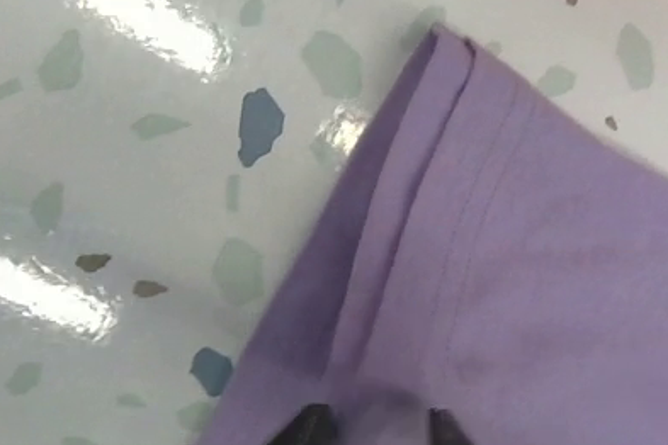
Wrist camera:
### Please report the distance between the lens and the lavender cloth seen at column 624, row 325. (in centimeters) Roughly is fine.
The estimated depth of the lavender cloth seen at column 624, row 325 from the camera is 22 cm.

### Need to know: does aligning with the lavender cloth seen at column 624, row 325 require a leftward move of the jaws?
No

